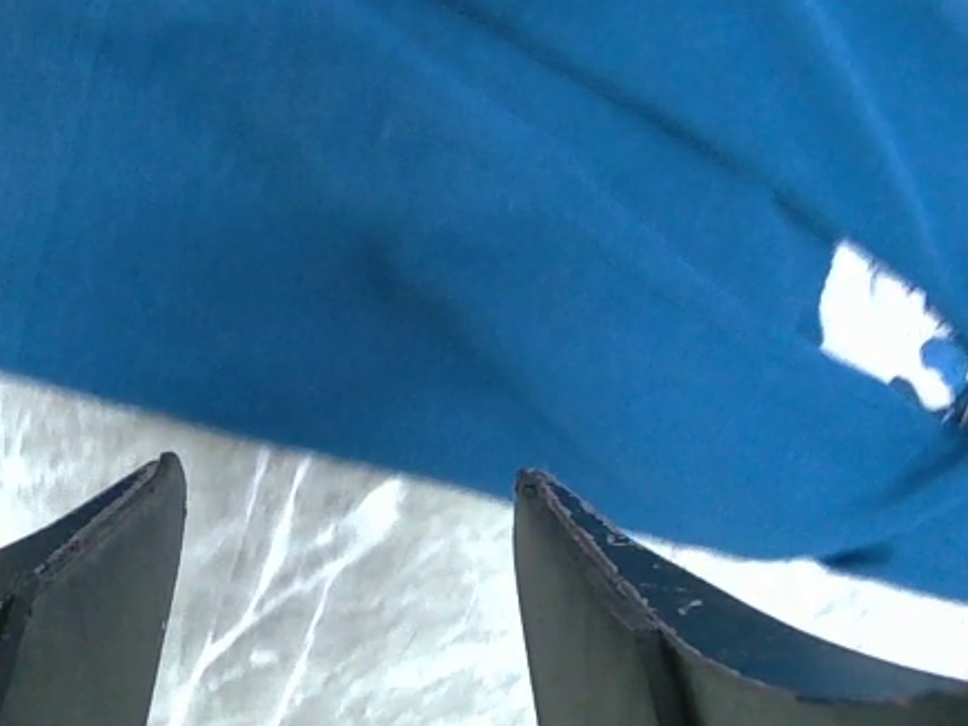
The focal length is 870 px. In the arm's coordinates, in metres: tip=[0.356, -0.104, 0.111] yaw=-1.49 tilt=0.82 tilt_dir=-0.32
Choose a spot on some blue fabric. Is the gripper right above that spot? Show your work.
Blue fabric: pixel (457, 163)
Spot straight below the gripper: (230, 401)
Error right in the image ≈ 0.065 m
Error up in the image ≈ 0.066 m
Image right, in the arm's axes = (cos(yaw), sin(yaw)) = (cos(-1.49), sin(-1.49)) = (0.081, -0.997)
Image up, in the arm's axes = (-sin(yaw), cos(yaw)) = (0.997, 0.081)
Move = error right * image right + error up * image up = 0.065 * (0.081, -0.997) + 0.066 * (0.997, 0.081) = (0.071, -0.059) m
Target = tip + move = (0.356, -0.104) + (0.071, -0.059) = (0.427, -0.163) m
Distance to move = sqrt(0.071^2 + (-0.059)^2) = 0.092 m
Lined up (within 0.02 m)? 0.092 >= 0.02, so no
